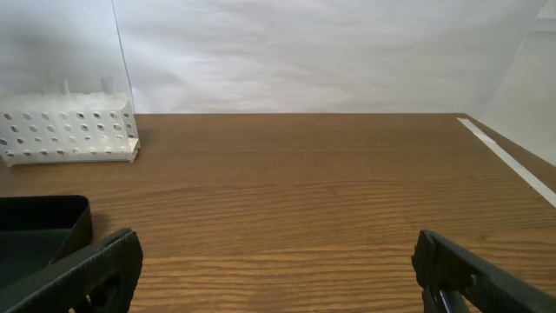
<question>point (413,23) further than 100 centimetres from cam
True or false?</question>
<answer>false</answer>
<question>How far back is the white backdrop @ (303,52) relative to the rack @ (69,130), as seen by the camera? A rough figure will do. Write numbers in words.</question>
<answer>seventeen centimetres</answer>
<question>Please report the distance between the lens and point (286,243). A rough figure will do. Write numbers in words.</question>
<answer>thirty-two centimetres</answer>
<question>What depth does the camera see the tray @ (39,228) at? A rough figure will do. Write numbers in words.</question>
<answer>thirty-two centimetres</answer>
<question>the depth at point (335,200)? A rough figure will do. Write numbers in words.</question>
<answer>thirty-nine centimetres</answer>
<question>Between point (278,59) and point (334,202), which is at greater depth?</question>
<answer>point (278,59)</answer>
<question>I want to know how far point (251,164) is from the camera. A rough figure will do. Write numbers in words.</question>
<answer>forty-six centimetres</answer>
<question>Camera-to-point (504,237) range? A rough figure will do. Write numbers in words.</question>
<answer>thirty-five centimetres</answer>
